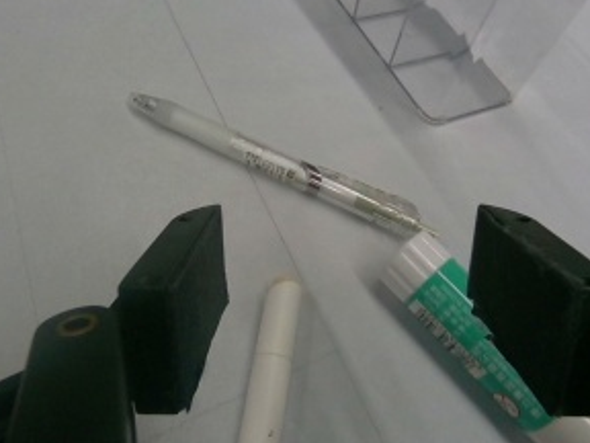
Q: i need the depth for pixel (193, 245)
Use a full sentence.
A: From where the picture was taken, pixel (193, 245) is about 8.2 cm away.
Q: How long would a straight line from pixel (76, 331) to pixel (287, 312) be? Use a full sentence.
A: The distance from pixel (76, 331) to pixel (287, 312) is 9.5 cm.
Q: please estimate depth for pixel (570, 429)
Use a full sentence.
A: From where the picture was taken, pixel (570, 429) is about 13.1 cm away.
